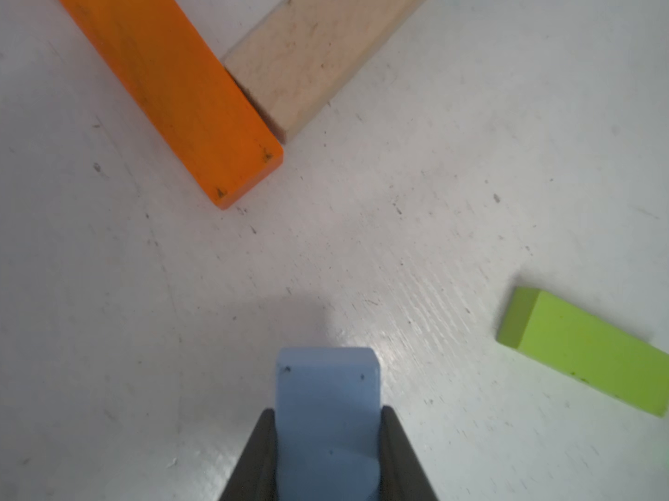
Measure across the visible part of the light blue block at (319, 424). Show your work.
Actual span ≈ 2.6 cm
Edge pixels: (275, 424), (379, 424)
Span in the image = 379 - 275 = 104 px
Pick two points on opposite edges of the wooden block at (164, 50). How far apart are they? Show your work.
Actual span ≈ 2.7 cm
Edge pixels: (122, 83), (194, 28)
Span in the image = √((194 - 122)² + (83 - 28)²) = 91 px
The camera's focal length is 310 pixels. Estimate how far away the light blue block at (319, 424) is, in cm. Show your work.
Depth = focal length × actual span / span in the image = 310 × 2.6 / 104 = 7.8 cm
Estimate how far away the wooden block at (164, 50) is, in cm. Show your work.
Depth = focal length × actual span / span in the image = 310 × 2.7 / 91 = 9.2 cm
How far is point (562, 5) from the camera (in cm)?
12.8
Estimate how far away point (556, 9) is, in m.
0.128
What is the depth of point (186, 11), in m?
0.107
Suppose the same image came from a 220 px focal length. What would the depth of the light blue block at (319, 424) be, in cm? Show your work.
Depth = focal length × actual span / span in the image = 220 × 2.6 / 104 = 5.5 cm
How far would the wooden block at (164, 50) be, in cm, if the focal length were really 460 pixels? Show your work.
Depth = focal length × actual span / span in the image = 460 × 2.7 / 91 = 13.6 cm
